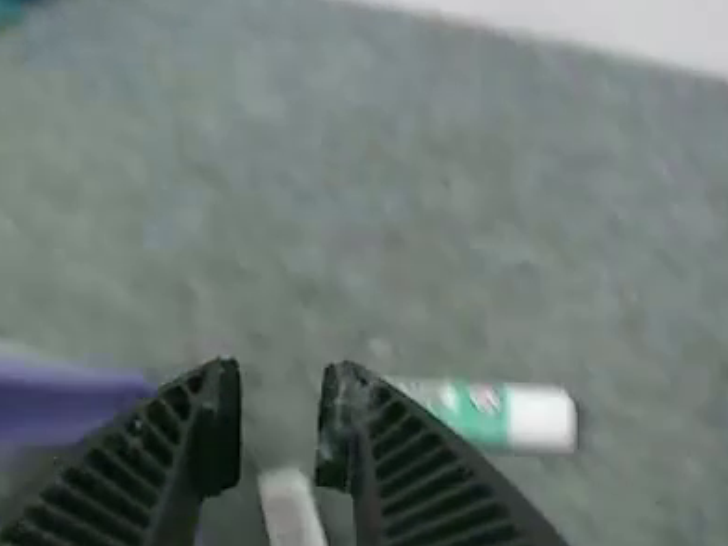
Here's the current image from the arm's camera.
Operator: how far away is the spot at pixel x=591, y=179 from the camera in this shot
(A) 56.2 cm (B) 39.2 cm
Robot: (B)
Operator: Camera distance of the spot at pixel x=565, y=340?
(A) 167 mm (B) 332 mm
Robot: (B)
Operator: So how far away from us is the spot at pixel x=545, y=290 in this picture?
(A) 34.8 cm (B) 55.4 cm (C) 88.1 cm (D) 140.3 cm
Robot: (A)
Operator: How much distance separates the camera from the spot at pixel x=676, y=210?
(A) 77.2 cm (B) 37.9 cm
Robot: (B)
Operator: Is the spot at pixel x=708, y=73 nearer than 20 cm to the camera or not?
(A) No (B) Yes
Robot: (A)
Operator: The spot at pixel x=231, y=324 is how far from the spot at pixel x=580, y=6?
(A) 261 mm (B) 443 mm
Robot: (A)
